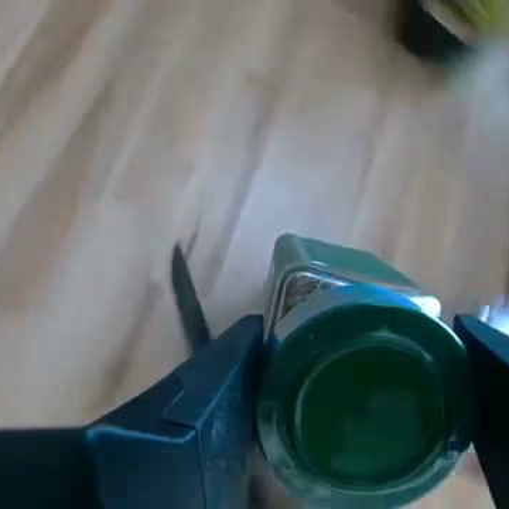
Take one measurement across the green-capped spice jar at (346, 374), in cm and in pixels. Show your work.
True size ≈ 3.9 cm
Opposite edges: (267, 367), (470, 386)
Size in pixels = √((470 − 267)² + (386 − 367)²) = 204 px
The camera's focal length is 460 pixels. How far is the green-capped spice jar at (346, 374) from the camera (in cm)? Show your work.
Depth = focal length × true size / size in pixels = 460 × 3.9 / 204 = 8.8 cm
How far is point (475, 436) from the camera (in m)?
0.088
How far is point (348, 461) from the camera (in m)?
0.085
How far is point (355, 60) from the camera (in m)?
0.400
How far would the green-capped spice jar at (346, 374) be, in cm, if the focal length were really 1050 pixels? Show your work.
Depth = focal length × true size / size in pixels = 1050 × 3.9 / 204 = 20.1 cm
